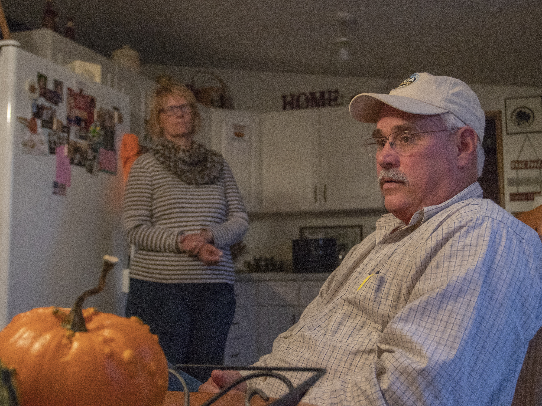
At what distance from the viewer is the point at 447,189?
1.08 m

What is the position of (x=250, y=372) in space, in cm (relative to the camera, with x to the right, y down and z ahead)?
(-5, 39, 120)

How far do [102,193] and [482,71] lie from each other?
8.27ft

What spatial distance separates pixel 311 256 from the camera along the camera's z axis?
365cm

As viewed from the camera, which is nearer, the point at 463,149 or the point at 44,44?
the point at 463,149

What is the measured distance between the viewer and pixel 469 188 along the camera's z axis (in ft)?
3.48

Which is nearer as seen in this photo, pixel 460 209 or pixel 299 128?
pixel 460 209

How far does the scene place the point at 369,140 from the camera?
1.37 metres

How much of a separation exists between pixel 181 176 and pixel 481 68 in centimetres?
223

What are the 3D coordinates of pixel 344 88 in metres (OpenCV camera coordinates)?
(0.59, -0.92, 4.24)

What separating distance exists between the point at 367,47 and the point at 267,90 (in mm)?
1278

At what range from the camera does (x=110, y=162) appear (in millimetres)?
2467

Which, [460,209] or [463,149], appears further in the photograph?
[463,149]

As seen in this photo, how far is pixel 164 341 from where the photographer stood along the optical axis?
1.97 m

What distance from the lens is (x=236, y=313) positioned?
11.6 ft

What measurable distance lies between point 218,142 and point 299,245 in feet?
3.36

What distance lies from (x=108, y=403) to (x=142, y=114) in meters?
3.08

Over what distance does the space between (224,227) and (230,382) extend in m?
1.29

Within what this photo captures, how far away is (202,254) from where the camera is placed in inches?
80.2

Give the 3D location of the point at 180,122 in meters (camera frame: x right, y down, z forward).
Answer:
(-0.39, -0.35, 2.28)

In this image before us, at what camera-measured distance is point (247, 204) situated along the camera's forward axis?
4.12 meters

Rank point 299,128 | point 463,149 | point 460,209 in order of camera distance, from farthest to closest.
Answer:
point 299,128 → point 463,149 → point 460,209

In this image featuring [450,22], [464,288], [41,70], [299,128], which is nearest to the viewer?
[464,288]
